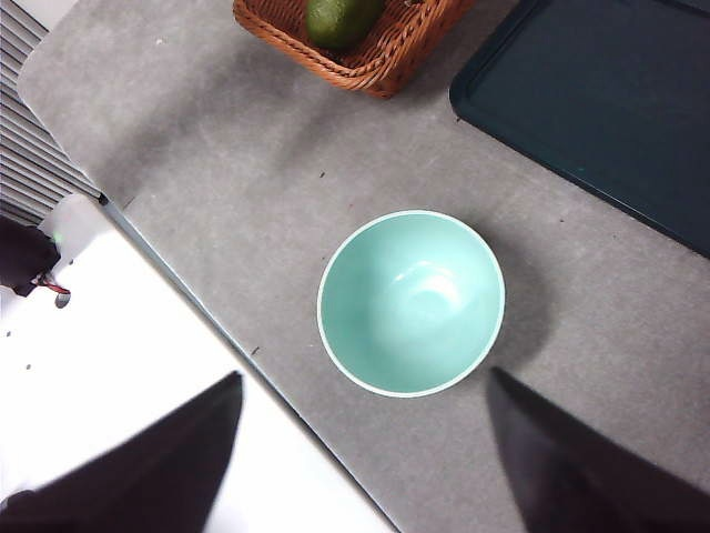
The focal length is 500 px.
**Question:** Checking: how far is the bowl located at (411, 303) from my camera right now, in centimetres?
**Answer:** Around 36.5 centimetres.

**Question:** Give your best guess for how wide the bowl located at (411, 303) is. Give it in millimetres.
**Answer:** Around 119 millimetres.

